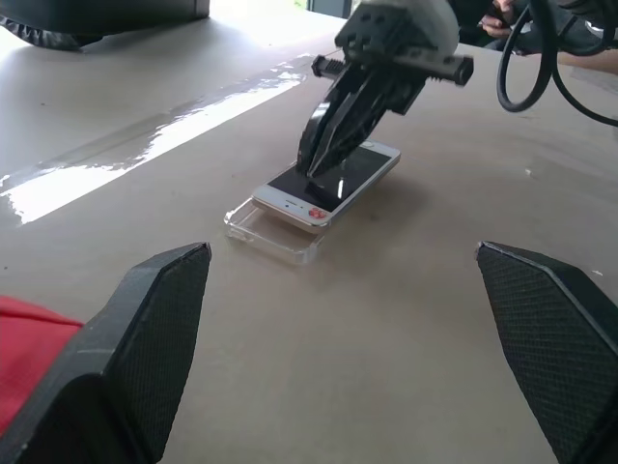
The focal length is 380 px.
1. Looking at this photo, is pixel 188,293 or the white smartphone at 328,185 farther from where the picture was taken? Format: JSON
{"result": "white smartphone at 328,185"}
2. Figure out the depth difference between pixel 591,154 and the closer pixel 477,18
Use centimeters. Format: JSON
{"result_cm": 11.2}
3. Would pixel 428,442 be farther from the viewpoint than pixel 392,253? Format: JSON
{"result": false}
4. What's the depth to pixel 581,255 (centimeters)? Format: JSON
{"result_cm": 23.5}
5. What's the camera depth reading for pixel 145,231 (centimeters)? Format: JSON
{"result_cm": 21.8}
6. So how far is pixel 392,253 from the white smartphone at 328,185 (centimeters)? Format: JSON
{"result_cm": 6.1}
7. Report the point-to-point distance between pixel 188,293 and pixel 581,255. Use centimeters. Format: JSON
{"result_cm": 24.7}
